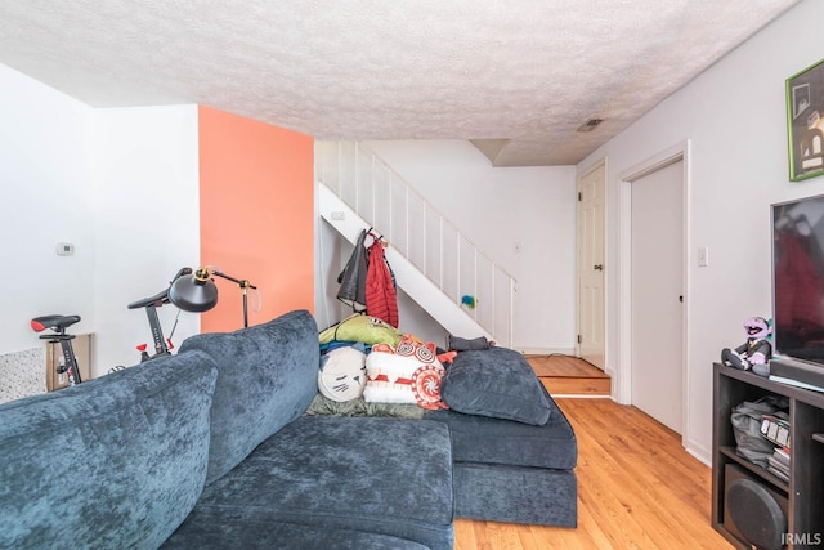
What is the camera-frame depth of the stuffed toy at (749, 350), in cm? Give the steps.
Opposite edges: (759, 316), (759, 374)
Real size parallel to the image plane: about 26.3 cm
Size in pixels = 374 - 316 = 58 px
Focal length: about 340 px
Depth = focal length * real size / size in pixels = 340 * 26.3 / 58 = 154.2 cm
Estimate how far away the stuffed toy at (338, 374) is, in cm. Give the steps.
Opposite edges: (342, 346), (342, 402)
Real size parallel to the image plane: about 30.2 cm
Size in pixels = 402 - 346 = 56 px
Depth = focal length * real size / size in pixels = 340 * 30.2 / 56 = 183.4 cm
